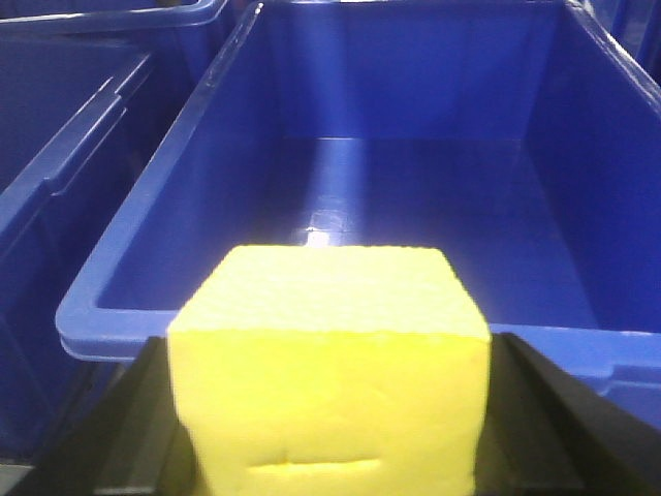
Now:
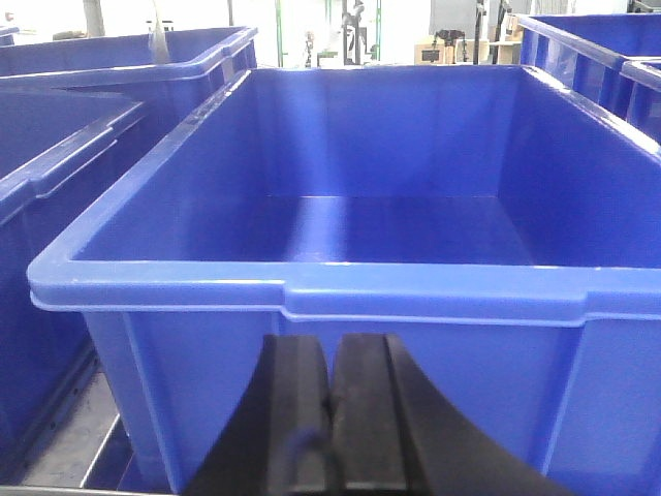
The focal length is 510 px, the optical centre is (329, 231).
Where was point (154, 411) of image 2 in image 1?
hidden
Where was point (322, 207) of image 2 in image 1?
[340, 152]
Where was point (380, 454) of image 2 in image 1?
on the gripper
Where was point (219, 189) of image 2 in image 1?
[235, 155]
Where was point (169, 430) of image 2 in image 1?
hidden
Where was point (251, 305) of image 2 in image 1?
hidden
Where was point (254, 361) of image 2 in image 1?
hidden
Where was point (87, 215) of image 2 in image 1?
[107, 239]
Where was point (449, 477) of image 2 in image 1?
on the gripper
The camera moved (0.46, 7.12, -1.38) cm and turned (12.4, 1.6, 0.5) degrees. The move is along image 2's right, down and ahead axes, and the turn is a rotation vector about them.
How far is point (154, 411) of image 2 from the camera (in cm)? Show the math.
Match in image 1: hidden, so can't triangulate
Depth ~ 25.2 cm
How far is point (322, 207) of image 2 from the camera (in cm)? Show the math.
Match in image 1: (340, 152)
Lens distortion: small
With the camera's turn undone = (340, 152) rotated by (-12.4, -1.6, -0.5) degrees = (325, 263)
Parallax in y = 263 - 207 = 56 px
Pixels from centre = 263 - 231 = 32 px
Depth = (focal length * move down - pixels from centre * move ahead) / parallax = (510 * 7.12 - 32 * (-1.38)) / 56 = (3631.2 - (-44.16)) / 56 = 3675.36 / 56 = 65.6 cm
